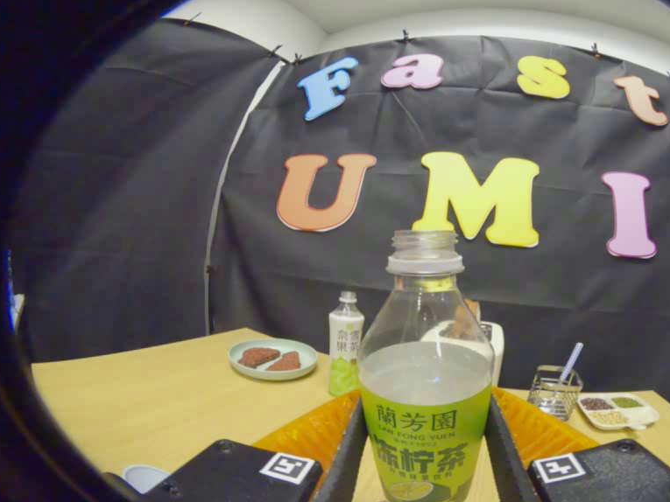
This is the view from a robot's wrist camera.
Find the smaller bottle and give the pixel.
[345, 342]
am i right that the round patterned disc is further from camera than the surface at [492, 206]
no round patterned disc visible
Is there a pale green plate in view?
yes
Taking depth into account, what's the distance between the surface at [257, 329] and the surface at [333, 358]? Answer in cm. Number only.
48.8
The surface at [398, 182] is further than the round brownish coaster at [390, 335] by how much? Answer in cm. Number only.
no round brownish coaster in this image
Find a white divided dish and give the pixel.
[618, 412]
